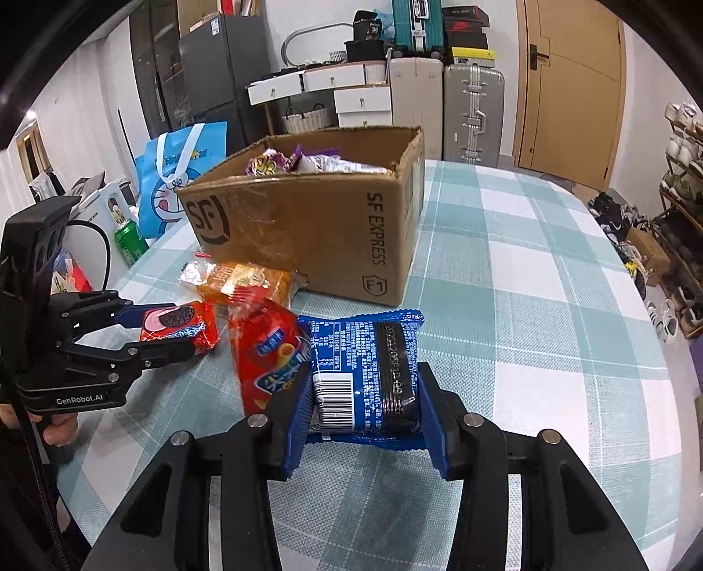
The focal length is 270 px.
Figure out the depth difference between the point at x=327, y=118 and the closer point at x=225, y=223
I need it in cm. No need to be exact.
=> Relative to the point at x=225, y=223, the point at x=327, y=118 is further back by 177 centimetres.
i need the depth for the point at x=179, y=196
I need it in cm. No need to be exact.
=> The camera sees the point at x=179, y=196 at a depth of 21 centimetres.
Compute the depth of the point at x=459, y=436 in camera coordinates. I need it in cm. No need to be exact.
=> Looking through the camera, the point at x=459, y=436 is about 7 centimetres away.
